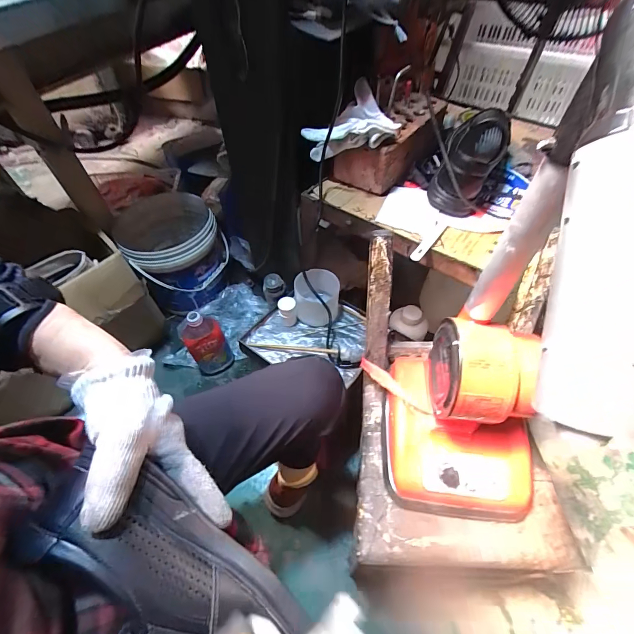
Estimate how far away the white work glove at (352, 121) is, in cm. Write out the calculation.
Edge pixels: (311, 159), (378, 106)
True size ~ 14.0 cm
Size in the image = sqrt((378 - 311)**2 + (159 - 106)**2) = 85 px
Focal length ~ 340 px
Depth = focal length * true size / size in the image = 340 * 14.0 / 85 = 56.0 cm
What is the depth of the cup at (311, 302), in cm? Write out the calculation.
Edge pixels: (316, 268), (316, 327)
True size ~ 12.0 cm
Size in the image = 327 - 268 = 59 px
Depth = focal length * true size / size in the image = 340 * 12.0 / 59 = 69.2 cm
